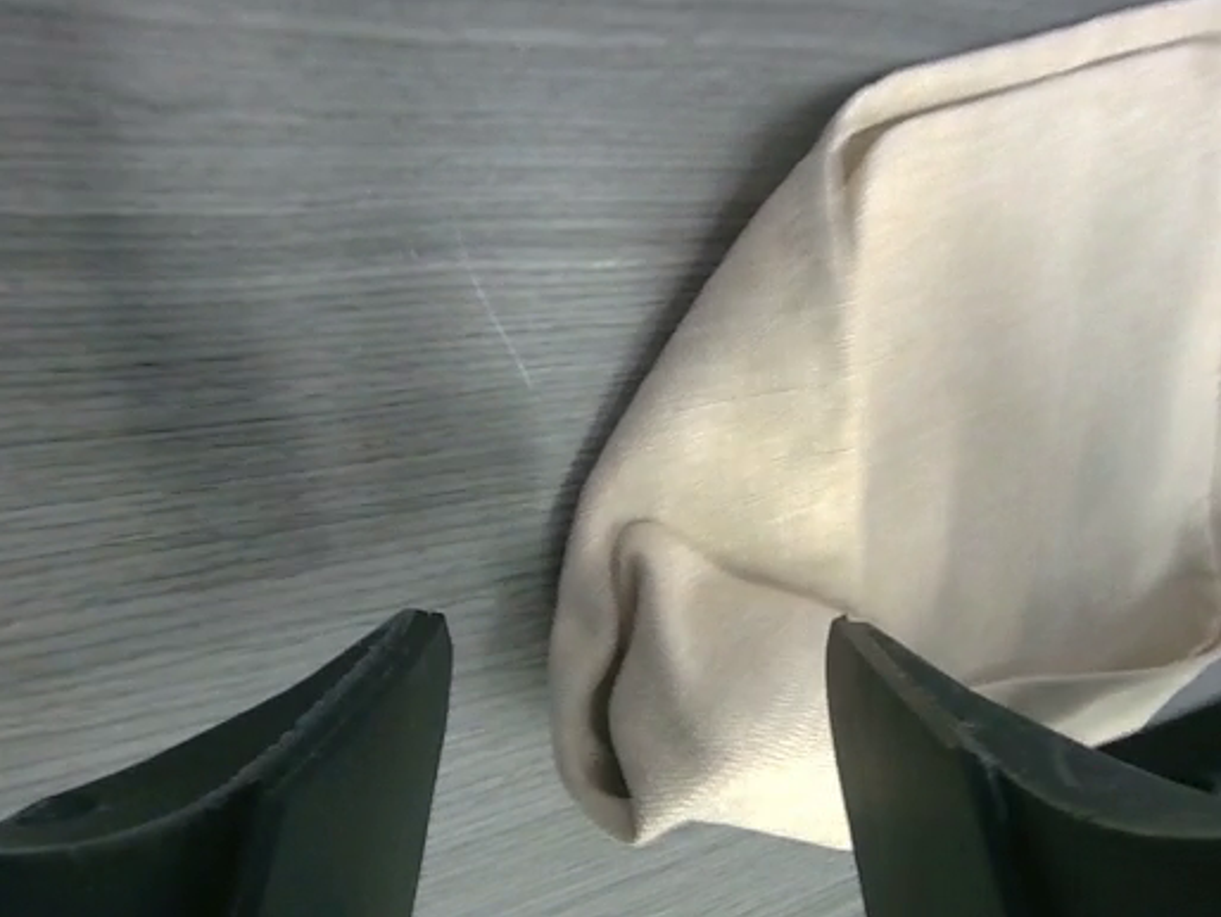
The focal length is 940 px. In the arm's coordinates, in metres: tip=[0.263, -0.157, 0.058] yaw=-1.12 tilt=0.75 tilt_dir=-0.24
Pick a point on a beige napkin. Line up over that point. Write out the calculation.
Beige napkin: at (937, 414)
Spot straight below the gripper: (521, 557)
Error right in the picture ≈ 0.113 m
Error up in the picture ≈ 0.018 m
Picture right, in the arm's axes = (cos(yaw), sin(yaw)) = (cos(-1.12), sin(-1.12)) = (0.436, -0.900)
Picture up, in the arm's axes = (-sin(yaw), cos(yaw)) = (0.900, 0.436)
Move = error right × picture right + error up × picture up = 0.113 × (0.436, -0.900) + 0.018 × (0.900, 0.436) = (0.065, -0.094) m
Goal = tip + move = (0.263, -0.157) + (0.065, -0.094) = (0.328, -0.251) m
Length of the move = √(0.065² + (-0.094)²) = 0.114 m
Lined up to begin with (within 0.02 m)? 0.114 ≥ 0.02, so no
